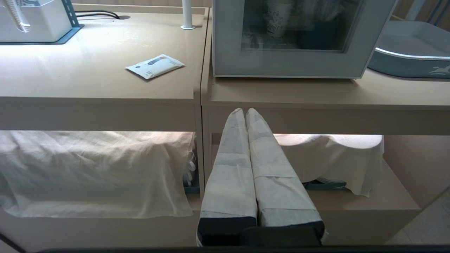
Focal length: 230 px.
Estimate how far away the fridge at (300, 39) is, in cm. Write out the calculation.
Real span ≈ 37.5 cm
Endpoints: (213, 39), (378, 39)
Span in pixels = 378 − 213 = 165 px
Distance = focal length × real span / span in pixels = 230 × 37.5 / 165 = 52.3 cm
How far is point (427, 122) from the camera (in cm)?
56.9
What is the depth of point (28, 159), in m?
0.810
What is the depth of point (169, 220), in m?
0.891
